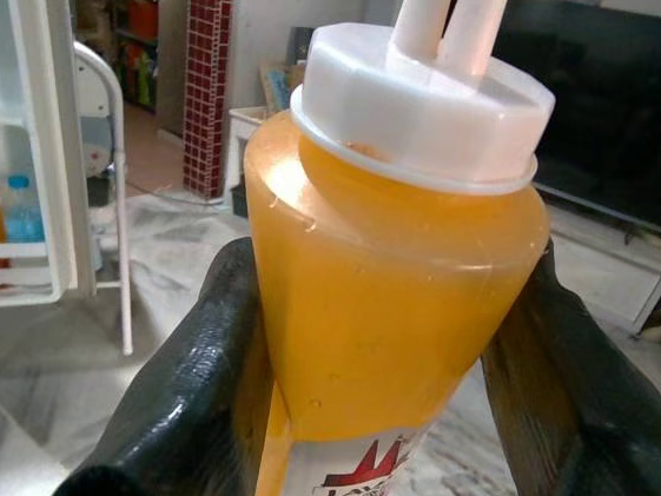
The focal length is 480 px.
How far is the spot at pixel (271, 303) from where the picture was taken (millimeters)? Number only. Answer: 68
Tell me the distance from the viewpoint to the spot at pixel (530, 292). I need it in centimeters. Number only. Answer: 7.4
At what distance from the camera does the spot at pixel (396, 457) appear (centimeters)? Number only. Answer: 10.8
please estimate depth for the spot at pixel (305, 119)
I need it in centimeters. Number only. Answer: 6.3
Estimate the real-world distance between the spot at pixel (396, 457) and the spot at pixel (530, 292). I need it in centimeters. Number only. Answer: 5.5
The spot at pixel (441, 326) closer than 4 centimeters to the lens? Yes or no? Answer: no
